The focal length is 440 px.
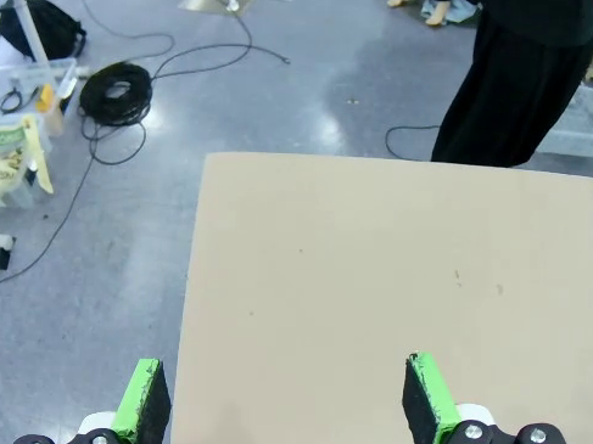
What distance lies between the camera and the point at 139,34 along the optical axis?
2480mm

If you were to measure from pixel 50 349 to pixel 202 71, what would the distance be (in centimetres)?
158.1

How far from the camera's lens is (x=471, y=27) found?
258.2cm

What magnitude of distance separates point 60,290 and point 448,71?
7.357ft

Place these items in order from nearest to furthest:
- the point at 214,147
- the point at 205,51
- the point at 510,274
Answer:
the point at 510,274 → the point at 214,147 → the point at 205,51

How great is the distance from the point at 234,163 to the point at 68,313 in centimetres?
133.2

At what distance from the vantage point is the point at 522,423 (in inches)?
16.31

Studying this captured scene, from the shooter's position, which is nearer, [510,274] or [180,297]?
[510,274]

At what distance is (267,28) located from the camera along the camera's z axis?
2461 millimetres

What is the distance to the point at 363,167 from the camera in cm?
60.3

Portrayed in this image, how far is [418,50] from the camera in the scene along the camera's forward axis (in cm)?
237.4

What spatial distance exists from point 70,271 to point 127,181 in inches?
18.77

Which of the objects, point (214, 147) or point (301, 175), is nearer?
point (301, 175)

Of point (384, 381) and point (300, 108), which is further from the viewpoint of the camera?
point (300, 108)

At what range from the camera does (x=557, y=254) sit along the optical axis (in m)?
0.534

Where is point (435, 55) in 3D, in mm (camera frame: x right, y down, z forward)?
(800, -983, 2361)

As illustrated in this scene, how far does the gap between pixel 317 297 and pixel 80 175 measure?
5.823 ft

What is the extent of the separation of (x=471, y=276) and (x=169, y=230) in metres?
1.428

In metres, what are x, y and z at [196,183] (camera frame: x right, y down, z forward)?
(-0.429, -0.170, 1.852)

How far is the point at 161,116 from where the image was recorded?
6.813ft

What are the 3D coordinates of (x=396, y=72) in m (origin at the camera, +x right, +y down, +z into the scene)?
(0.535, -0.817, 2.252)

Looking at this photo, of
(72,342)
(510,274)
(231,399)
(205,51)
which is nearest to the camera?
(231,399)

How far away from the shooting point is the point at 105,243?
171.4 cm
